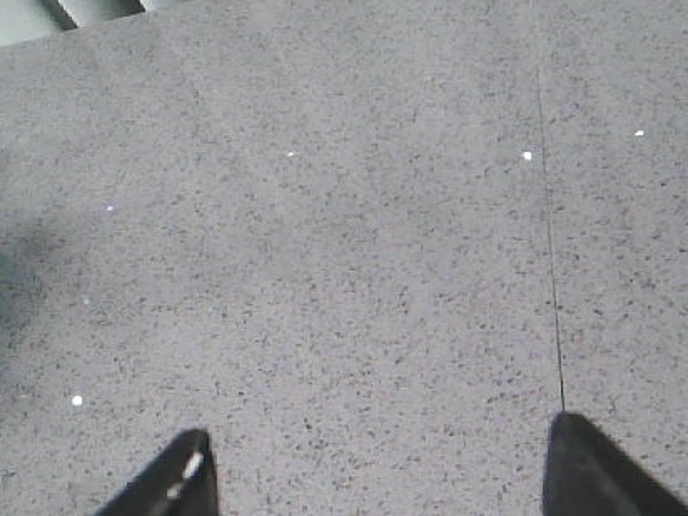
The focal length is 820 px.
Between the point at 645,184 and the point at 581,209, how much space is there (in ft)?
0.11

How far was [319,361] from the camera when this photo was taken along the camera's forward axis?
1.345 feet

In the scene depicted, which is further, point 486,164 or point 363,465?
point 486,164

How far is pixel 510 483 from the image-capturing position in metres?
0.34

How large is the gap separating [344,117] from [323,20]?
113 millimetres

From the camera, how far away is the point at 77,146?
601 mm

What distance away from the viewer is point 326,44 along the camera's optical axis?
575 millimetres

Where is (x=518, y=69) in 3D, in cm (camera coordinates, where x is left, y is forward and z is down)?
(-10.5, 49.3, -11.4)

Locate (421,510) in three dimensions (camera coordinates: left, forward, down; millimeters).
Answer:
(-33, 345, 106)

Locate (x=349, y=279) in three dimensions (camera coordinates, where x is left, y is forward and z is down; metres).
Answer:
(-0.003, 0.436, 0.012)

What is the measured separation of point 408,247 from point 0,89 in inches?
16.59

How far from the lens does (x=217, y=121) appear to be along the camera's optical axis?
56.3 centimetres

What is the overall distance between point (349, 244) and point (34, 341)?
19.5cm

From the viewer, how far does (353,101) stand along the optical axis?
528 mm

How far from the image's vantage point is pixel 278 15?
0.62m

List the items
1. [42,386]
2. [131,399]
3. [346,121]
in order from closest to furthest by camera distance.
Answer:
[131,399] → [42,386] → [346,121]

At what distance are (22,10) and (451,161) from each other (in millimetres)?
444

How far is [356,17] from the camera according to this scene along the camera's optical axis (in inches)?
22.94

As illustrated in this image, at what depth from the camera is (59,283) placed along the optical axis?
0.51 m

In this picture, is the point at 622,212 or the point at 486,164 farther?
the point at 486,164

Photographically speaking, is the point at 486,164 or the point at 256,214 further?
the point at 256,214

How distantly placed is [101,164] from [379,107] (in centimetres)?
20.3

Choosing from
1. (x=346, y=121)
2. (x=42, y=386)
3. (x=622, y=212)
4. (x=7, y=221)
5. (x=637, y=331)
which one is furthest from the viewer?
(x=7, y=221)
